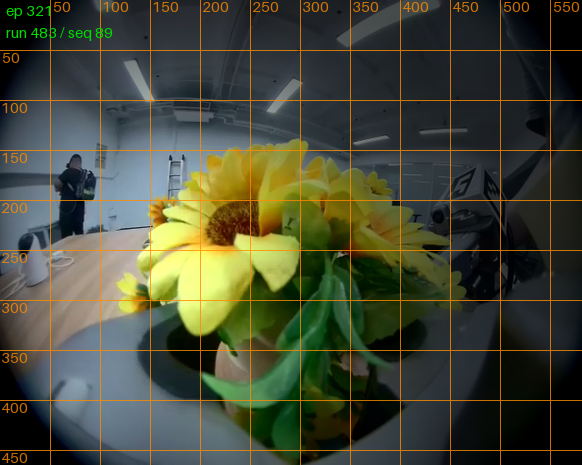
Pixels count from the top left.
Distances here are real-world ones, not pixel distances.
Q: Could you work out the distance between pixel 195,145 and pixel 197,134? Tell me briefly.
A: Looks like 0.32m.
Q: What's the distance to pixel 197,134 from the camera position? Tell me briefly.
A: 2.87m.
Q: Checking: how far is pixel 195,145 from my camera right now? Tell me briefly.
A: About 2.92m.
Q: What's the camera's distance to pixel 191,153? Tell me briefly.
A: 2.94m.
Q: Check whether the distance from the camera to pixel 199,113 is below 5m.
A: Yes
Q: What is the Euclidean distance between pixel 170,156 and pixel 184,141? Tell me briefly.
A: Around 0.56m, point to point.
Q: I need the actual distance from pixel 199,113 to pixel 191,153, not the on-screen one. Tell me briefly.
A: That's roughly 1.08m.
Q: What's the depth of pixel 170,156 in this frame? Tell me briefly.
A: 2.65m from the camera.
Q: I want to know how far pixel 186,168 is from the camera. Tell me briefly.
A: Roughly 2.98m.
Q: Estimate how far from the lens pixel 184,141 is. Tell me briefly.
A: Close to 2.75m.
